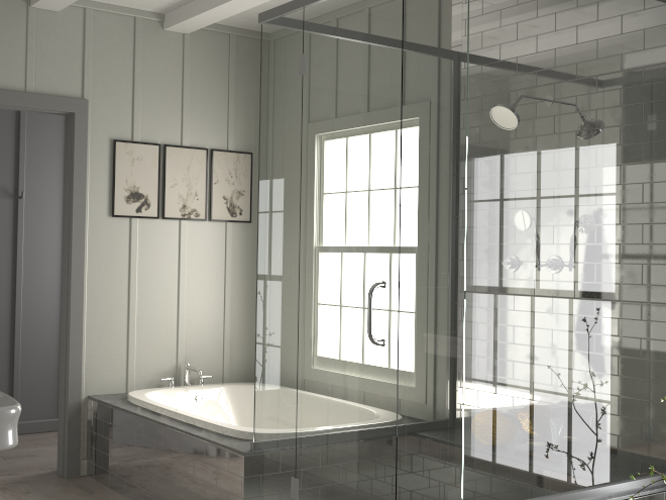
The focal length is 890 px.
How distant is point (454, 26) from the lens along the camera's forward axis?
2.97 metres

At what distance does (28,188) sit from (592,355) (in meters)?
4.31

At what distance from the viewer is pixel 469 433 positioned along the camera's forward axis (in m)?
2.92

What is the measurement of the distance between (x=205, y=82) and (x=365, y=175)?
261 centimetres

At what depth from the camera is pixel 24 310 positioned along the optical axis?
619 cm

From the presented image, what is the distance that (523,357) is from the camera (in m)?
3.08

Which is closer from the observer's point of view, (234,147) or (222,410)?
(222,410)

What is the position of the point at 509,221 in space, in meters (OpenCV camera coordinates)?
(0.58, -0.09, 3.04)

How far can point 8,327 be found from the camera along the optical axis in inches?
241

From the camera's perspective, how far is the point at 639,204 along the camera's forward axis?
3.49 meters

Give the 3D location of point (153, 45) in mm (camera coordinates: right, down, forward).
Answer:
(-1096, -1252, 5377)

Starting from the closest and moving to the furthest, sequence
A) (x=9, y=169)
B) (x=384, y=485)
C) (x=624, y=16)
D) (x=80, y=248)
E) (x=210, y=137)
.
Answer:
(x=384, y=485) < (x=624, y=16) < (x=80, y=248) < (x=210, y=137) < (x=9, y=169)

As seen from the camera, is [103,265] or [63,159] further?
[63,159]

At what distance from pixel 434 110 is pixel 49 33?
2853mm

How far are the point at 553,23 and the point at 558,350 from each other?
1133 millimetres

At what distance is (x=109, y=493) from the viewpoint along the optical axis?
4.76 metres

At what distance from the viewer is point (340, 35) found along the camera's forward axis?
3.43 m

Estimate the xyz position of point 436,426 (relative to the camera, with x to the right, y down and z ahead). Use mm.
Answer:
(336, 581, 3000)

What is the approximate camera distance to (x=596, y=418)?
333 cm

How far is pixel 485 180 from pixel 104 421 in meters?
2.91

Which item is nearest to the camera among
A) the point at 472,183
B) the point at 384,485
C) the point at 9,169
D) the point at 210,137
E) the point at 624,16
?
the point at 472,183

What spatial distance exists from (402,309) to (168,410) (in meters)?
1.90

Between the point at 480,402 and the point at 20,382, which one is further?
the point at 20,382
